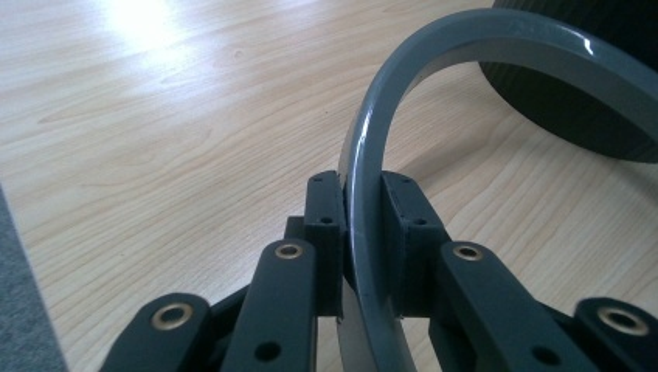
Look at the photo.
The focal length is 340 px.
(1) I'd like to know which is nearer the camera: the surface at (405, 251) or the surface at (502, 70).
Solution: the surface at (405, 251)
(2) The surface at (323, 115) is how far from the camera in centimeters?
Solution: 23.7 centimetres
(3) Give an estimate of the distance between the surface at (323, 115) and the surface at (616, 134). Use centimeters.
Solution: 19.9 centimetres
(4) how far is the bin at (573, 109) from the surface at (502, 70) in real life
Use centimeters.
Solution: 6.0 centimetres
(5) The bin at (573, 109): less than 50 centimetres from camera?
Solution: yes
